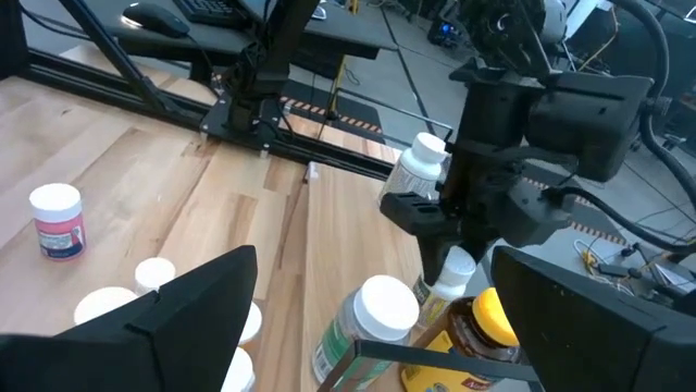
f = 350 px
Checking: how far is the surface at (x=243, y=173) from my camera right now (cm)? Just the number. 58.6
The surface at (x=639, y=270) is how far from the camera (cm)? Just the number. 249.8
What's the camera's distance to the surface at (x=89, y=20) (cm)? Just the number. 51.7
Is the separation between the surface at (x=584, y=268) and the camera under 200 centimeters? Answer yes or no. No
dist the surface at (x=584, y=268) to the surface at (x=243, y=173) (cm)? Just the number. 268.8
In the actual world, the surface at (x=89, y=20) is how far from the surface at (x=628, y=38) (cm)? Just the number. 451.9
